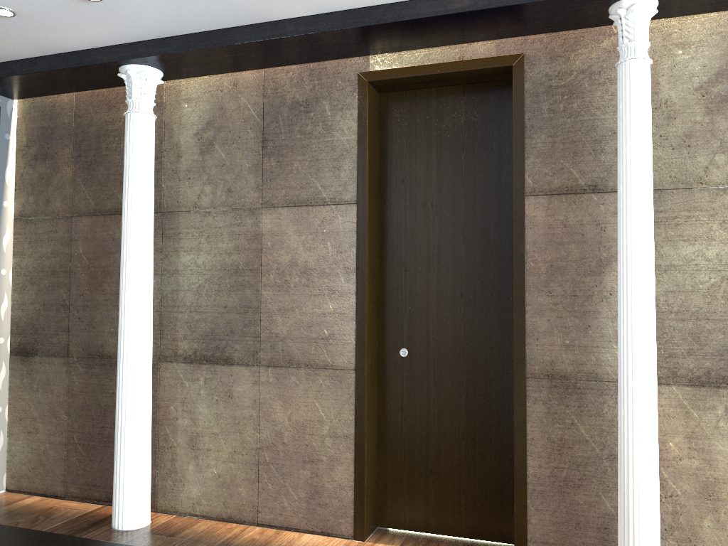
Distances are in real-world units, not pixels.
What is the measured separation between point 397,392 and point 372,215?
1.12 m

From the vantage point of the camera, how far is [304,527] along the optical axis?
3.84m

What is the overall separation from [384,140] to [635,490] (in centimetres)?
244

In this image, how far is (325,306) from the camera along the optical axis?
385cm

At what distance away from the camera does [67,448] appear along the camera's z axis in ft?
14.6

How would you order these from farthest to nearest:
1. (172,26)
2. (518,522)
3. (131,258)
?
(131,258)
(172,26)
(518,522)

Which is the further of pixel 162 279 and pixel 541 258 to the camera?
pixel 162 279

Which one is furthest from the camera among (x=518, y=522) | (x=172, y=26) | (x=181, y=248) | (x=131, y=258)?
(x=181, y=248)

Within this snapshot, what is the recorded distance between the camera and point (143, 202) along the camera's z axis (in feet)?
13.1

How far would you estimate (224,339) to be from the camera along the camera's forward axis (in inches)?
160

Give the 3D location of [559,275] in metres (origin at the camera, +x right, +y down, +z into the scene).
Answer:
(1.06, 0.01, 3.42)

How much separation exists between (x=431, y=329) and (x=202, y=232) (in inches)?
64.2

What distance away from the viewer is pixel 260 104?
13.3 ft

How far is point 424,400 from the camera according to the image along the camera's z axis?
12.7 ft

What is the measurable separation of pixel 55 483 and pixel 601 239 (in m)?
4.00

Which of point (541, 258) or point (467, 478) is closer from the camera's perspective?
point (541, 258)

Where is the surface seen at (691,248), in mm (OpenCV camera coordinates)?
(1670, -125, 3217)

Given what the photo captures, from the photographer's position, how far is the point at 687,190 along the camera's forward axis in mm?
3234

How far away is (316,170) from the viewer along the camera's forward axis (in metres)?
3.91

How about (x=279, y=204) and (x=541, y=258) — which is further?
(x=279, y=204)

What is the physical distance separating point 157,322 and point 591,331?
2748mm

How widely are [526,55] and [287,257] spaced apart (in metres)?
1.83

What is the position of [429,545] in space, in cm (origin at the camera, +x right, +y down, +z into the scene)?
(38, 158, 366)
